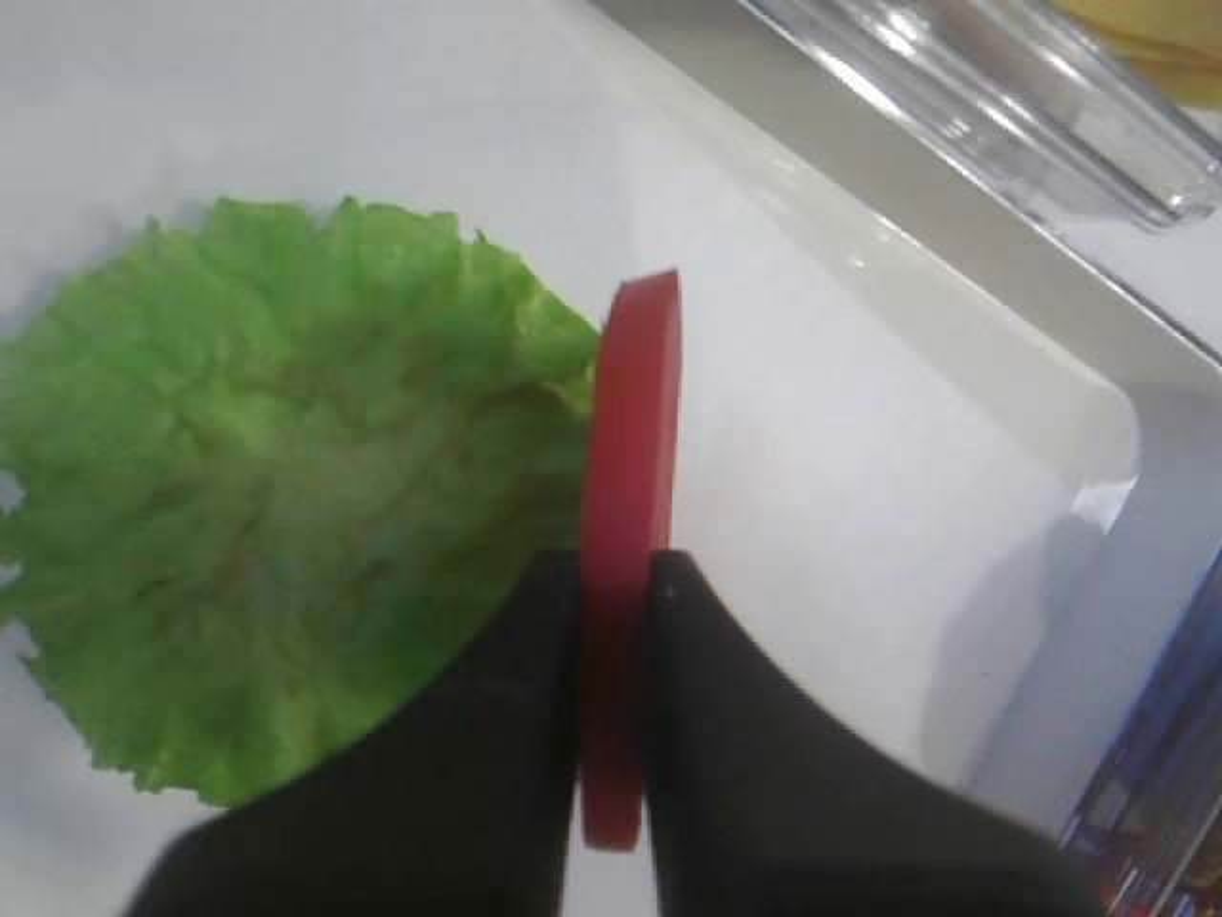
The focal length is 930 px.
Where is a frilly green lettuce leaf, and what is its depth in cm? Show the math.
Location: (289, 497)
Opposite edges: (33, 636), (539, 279)
Apparent size = sqrt((539 - 33)**2 + (636 - 279)**2) = 619 px
Real size ~ 11.0 cm
Depth = focal length * real size / apparent size = 930 * 11.0 / 619 = 16.5 cm
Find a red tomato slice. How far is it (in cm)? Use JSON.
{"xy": [629, 480], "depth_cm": 10.7}
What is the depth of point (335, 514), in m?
0.173
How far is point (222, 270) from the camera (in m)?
0.165
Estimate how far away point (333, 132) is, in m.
0.187
